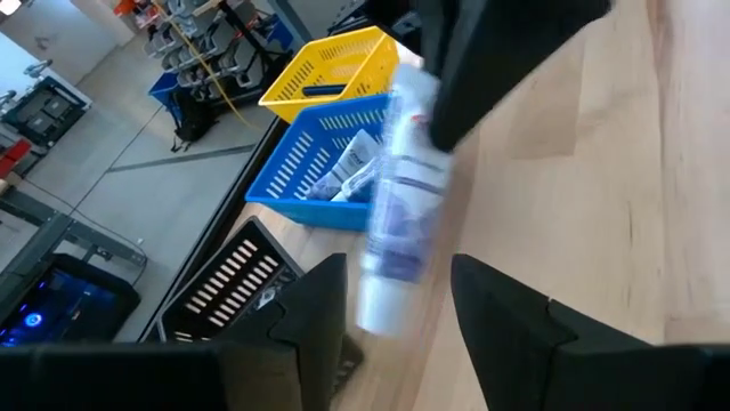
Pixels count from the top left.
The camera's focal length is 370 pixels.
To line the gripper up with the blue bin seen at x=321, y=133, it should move 6 centimeters to the left and 0 centimeters up.
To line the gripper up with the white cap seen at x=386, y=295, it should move 0 centimeters to the left and 2 centimeters down.
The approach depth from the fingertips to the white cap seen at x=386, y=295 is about 2 centimeters.
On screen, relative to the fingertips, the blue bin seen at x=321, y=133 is higher.
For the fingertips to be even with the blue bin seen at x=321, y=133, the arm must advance 28 centimeters.
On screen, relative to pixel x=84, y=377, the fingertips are higher.
